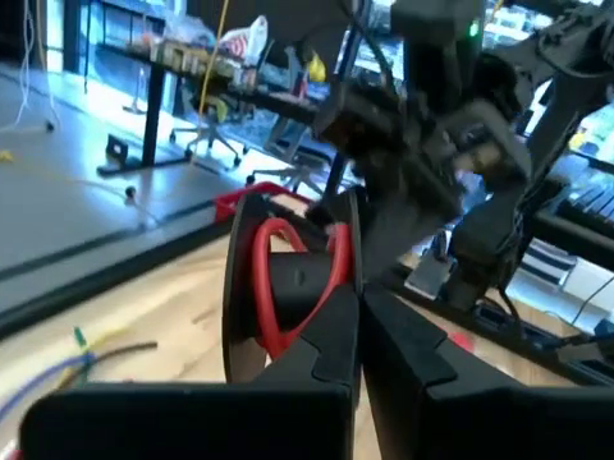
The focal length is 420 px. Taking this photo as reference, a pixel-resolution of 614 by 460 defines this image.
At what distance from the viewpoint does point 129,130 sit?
3630 millimetres

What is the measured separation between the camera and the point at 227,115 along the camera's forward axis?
349.3cm

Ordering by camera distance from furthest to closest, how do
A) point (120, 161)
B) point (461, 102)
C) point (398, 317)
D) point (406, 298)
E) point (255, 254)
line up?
point (120, 161) → point (406, 298) → point (461, 102) → point (255, 254) → point (398, 317)

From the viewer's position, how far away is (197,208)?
2.70 m

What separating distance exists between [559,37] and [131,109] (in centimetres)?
428.1

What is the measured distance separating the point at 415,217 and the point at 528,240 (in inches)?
27.92

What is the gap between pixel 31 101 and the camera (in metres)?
3.68

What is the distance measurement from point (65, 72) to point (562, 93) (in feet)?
17.23

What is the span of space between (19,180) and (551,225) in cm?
268.2

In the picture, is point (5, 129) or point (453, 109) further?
point (5, 129)

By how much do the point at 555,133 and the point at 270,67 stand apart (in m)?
3.34

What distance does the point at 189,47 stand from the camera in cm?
223.4

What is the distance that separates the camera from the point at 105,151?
10.140 ft

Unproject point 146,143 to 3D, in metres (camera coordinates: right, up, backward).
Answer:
(-1.162, 0.625, -3.014)

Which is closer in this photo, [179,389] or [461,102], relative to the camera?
[179,389]

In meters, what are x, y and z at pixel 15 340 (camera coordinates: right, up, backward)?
(-0.269, -0.102, -0.382)

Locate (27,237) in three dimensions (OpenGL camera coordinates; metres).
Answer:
(-1.315, -0.033, -1.950)

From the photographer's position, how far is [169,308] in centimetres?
47.6

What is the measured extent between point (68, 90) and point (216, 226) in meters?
4.42

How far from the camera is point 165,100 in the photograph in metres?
3.91

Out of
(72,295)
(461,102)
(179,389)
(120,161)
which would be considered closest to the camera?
(179,389)

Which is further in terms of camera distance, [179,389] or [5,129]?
[5,129]

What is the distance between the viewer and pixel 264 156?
3.60 metres
